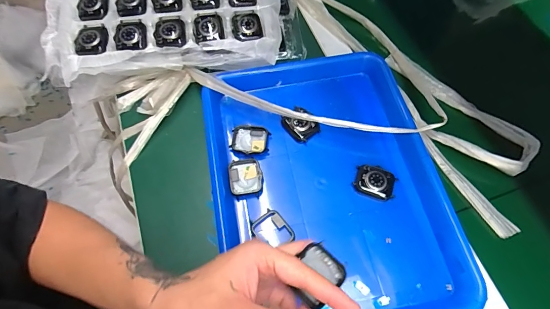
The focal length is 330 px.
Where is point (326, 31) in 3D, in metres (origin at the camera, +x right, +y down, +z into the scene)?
(0.078, -0.186, 0.490)

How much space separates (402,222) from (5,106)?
4.871 feet

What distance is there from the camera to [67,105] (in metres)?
1.332

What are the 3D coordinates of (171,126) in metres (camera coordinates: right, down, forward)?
(-0.139, -0.037, 0.437)

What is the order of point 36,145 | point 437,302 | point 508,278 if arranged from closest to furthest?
point 437,302 → point 508,278 → point 36,145

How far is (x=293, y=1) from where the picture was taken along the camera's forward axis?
51.2cm

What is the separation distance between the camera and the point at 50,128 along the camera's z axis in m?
1.228

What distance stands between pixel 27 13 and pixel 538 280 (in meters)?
1.542

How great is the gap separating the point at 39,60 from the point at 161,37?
3.897 feet

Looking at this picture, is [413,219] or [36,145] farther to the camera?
[36,145]

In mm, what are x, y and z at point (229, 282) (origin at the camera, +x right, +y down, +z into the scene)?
(-32, 90, 228)

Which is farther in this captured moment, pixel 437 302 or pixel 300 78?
pixel 300 78

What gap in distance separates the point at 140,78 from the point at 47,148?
38.98 inches

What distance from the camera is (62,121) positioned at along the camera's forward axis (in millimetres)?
1226

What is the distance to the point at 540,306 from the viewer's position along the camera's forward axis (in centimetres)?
38.0

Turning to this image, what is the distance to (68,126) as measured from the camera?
1.194 m

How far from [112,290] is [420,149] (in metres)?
0.350

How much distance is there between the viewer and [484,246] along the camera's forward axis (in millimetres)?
425

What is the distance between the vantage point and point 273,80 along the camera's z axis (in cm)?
44.3

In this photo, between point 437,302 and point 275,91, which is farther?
point 275,91

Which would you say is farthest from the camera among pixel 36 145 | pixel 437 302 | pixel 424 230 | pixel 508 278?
pixel 36 145

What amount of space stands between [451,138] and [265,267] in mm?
295

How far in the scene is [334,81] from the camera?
45.2 centimetres
